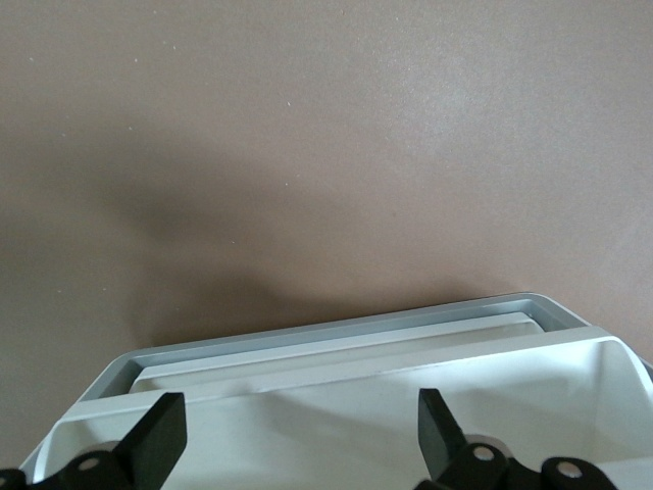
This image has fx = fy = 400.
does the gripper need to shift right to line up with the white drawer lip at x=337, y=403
yes
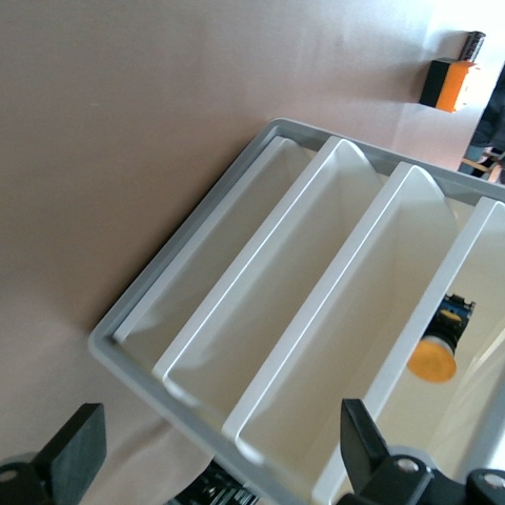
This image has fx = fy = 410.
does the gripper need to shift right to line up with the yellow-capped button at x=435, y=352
yes
